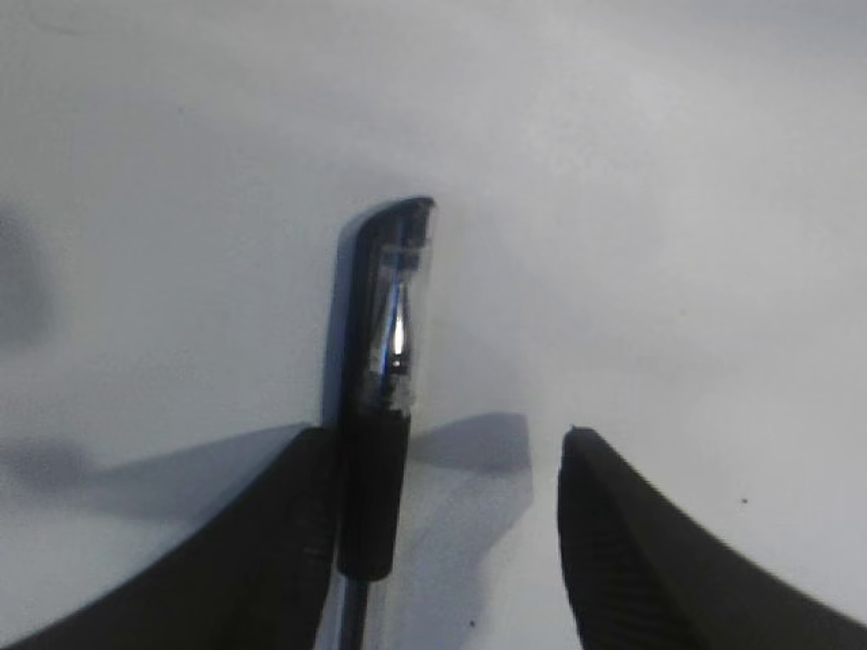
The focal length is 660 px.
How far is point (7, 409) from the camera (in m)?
0.107
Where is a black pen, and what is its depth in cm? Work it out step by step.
Position in the image: (393, 247)
Edge pixels: (340, 418), (410, 426)
Size in pixels = √((410 − 340)² + (426 − 418)²) = 70 px
Real size ≈ 1.2 cm
Distance = focal length × real size ÷ size in pixels = 660 × 1.2 ÷ 70 = 11.3 cm
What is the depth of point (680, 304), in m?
0.134
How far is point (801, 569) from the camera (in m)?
0.156
